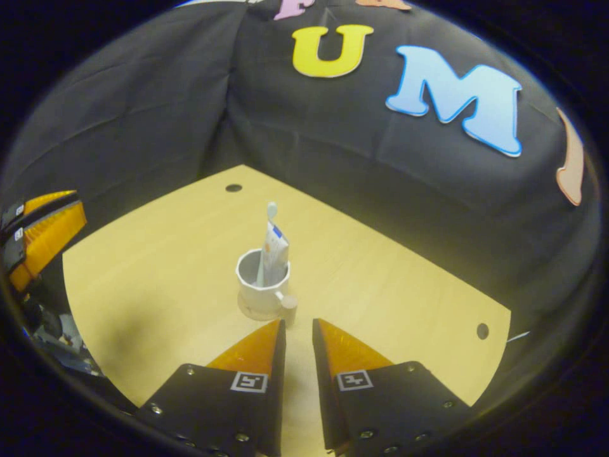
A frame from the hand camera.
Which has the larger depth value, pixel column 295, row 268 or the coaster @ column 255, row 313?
Pixel column 295, row 268.

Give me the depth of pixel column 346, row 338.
109 mm.

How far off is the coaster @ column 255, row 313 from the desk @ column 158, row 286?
212 mm.

